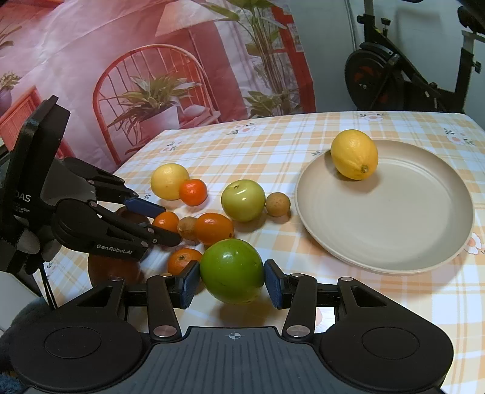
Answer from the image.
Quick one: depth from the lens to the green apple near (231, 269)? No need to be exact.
About 125 millimeters.
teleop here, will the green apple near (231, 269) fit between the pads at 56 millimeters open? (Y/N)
Y.
